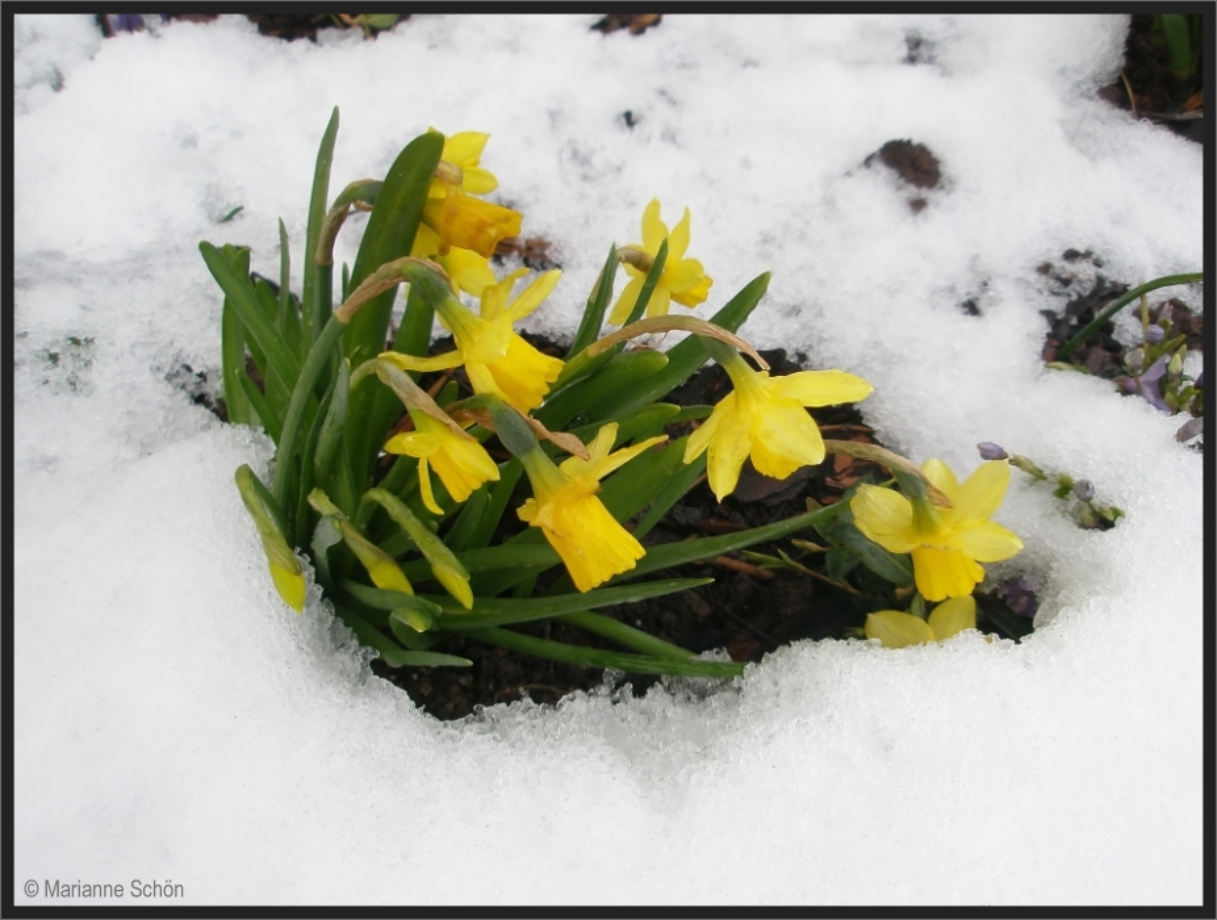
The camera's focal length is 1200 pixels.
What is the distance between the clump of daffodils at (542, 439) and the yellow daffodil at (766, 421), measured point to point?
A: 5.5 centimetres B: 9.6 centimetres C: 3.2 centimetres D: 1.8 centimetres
B
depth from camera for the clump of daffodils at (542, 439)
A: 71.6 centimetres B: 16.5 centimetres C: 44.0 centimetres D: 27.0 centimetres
C
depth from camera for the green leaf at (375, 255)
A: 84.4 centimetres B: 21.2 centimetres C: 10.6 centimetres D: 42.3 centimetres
D
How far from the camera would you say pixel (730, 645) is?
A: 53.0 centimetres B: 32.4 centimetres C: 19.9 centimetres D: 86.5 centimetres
A
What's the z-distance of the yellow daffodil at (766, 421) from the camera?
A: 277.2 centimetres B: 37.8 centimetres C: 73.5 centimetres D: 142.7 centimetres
B
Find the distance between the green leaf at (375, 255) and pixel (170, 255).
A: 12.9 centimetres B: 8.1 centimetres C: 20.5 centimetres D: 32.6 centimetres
C
